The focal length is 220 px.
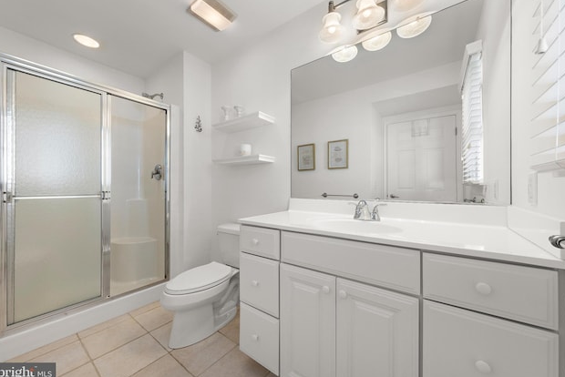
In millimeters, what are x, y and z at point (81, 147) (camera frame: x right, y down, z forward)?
(-1592, -320, 1735)

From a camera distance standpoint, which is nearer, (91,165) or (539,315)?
(539,315)

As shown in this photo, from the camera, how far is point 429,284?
0.73m

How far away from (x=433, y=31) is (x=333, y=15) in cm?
62

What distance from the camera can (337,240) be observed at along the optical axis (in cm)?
94

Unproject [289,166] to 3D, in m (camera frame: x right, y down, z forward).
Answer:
(0.06, -0.18, 1.79)

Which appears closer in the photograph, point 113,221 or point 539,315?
point 539,315

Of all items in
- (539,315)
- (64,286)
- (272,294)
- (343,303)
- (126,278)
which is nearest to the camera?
(539,315)

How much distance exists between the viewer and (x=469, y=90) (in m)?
1.11

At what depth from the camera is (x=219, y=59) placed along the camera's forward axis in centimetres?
231

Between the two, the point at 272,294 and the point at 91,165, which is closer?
the point at 272,294

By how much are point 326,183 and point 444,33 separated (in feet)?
3.51

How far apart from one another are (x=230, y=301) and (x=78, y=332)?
1096 millimetres

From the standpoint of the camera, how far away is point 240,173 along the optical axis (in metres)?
2.14

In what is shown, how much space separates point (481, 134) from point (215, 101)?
2242 mm

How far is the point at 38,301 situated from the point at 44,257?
0.31 metres

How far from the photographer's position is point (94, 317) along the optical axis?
1709mm

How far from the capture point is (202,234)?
2326mm

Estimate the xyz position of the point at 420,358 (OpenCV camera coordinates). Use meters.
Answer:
(0.48, 0.59, 0.75)

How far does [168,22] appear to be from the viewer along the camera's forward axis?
5.98 feet

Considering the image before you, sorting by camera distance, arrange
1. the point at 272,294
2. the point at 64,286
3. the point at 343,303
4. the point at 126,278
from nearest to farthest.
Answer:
the point at 343,303 < the point at 272,294 < the point at 64,286 < the point at 126,278

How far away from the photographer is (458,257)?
27.1 inches

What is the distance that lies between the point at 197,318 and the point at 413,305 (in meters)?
1.41
